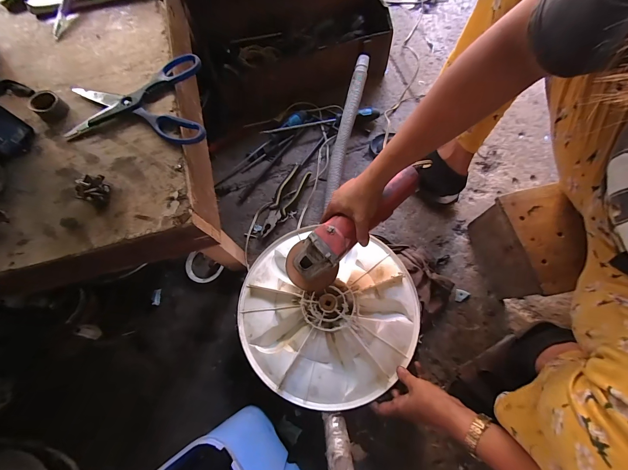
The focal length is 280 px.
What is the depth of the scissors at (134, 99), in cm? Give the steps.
Opposite edges: (63, 137), (203, 128)
Real size across the line of sight ≈ 18.8 cm
Size in the image = sqrt((203 - 63)^2 + (137 - 128)^2) = 140 px
Distance from the camera = focal length * real size / size in the image = 280 * 18.8 / 140 = 37.6 cm
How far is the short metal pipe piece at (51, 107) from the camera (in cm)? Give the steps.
Opposite edges: (34, 93), (62, 119)
Real size across the line of sight ≈ 5.1 cm
Size in the image = sqrt((62 - 34)^2 + (119 - 93)^2) = 38 px
Distance from the camera = focal length * real size / size in the image = 280 * 5.1 / 38 = 37.6 cm
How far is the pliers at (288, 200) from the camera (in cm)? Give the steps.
Opposite edges: (305, 172), (267, 236)
Real size across the line of sight ≈ 17.7 cm
Size in the image = sqrt((305 - 267)^2 + (236 - 172)^2) = 74 px
Distance from the camera = focal length * real size / size in the image = 280 * 17.7 / 74 = 67.0 cm
